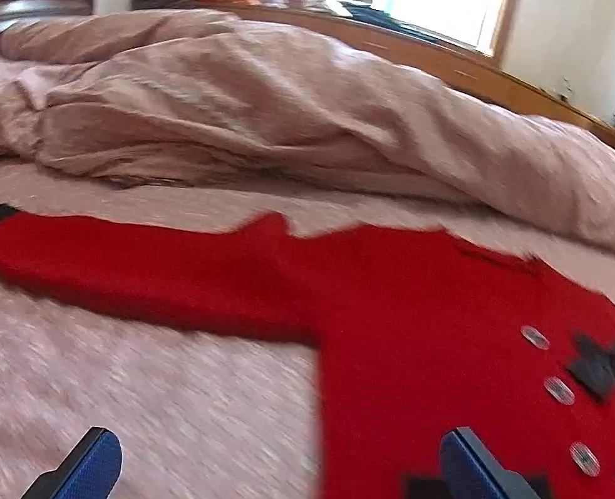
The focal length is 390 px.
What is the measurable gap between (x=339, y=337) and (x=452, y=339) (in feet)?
0.328

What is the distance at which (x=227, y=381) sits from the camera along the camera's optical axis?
0.229 metres

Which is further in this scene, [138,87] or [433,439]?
[138,87]

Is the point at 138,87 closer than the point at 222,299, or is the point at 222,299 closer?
the point at 222,299

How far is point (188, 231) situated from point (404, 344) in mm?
221

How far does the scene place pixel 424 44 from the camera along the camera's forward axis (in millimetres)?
1917

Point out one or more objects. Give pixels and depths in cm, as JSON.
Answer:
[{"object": "floral sheet", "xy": [29, 401], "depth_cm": 17.8}, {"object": "bunched pink duvet", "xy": [281, 113], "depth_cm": 44.1}, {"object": "red knitted cardigan", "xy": [406, 351], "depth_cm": 26.9}]

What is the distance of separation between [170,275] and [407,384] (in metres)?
0.197

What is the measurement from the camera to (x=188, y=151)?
1.501 feet

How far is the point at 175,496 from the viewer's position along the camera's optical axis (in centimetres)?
15.7

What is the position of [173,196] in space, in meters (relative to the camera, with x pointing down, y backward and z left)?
(-0.065, -0.418, 0.150)

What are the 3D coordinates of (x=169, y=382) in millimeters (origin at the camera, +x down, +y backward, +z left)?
(81, -219, 86)

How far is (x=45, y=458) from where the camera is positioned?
151mm

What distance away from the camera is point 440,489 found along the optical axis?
175 millimetres

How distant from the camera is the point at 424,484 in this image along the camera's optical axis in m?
0.177

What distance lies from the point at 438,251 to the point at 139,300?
1.007 feet

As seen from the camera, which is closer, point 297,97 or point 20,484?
point 20,484

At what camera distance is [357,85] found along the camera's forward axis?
0.463 metres
